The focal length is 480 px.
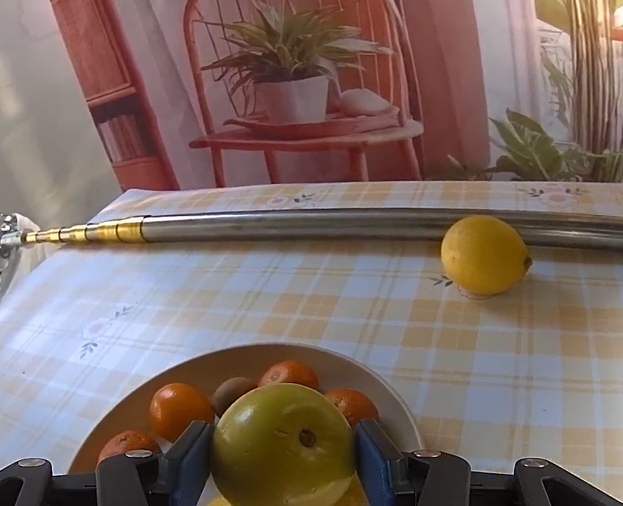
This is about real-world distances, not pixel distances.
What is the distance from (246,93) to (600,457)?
0.83 meters

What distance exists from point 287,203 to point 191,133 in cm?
52.3

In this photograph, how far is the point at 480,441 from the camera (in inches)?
9.39

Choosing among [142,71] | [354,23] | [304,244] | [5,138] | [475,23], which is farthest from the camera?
[5,138]

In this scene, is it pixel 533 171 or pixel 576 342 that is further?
pixel 533 171

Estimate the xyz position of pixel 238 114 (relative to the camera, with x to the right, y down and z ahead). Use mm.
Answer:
(-137, -269, 918)

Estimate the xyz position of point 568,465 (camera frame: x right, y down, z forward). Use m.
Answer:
(0.134, 0.104, 0.210)

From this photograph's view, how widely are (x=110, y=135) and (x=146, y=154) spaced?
0.11 meters

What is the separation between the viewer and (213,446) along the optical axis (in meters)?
0.11

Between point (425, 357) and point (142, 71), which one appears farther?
point (142, 71)

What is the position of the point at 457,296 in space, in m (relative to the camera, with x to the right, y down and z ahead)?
(0.106, 0.030, 0.345)

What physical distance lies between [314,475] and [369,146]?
0.79 metres

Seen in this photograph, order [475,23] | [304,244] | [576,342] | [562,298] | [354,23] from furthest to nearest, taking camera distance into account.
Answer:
[354,23], [475,23], [304,244], [562,298], [576,342]

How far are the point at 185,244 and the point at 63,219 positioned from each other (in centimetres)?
105.7

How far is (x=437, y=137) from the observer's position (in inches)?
31.41

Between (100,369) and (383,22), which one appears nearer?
(100,369)

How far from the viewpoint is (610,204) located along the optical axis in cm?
41.2

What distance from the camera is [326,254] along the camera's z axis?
0.42 m

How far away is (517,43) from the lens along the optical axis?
2.129ft

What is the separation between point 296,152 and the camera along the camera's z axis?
918 mm

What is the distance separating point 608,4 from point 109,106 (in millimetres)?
988

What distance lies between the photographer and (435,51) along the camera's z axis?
2.342ft

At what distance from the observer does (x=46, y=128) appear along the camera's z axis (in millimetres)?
1237
